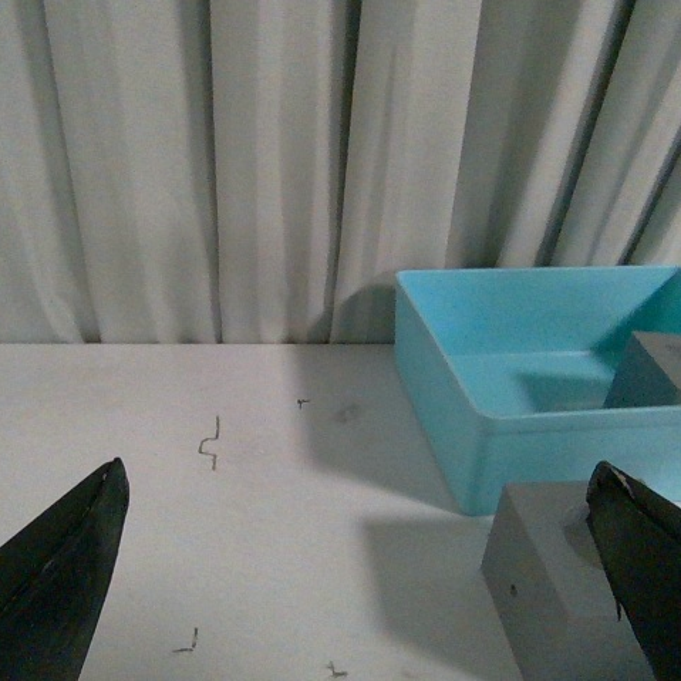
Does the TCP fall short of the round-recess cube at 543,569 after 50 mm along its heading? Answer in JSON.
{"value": true}
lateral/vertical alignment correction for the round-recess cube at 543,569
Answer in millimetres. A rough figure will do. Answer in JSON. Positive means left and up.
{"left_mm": -122, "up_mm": -179}
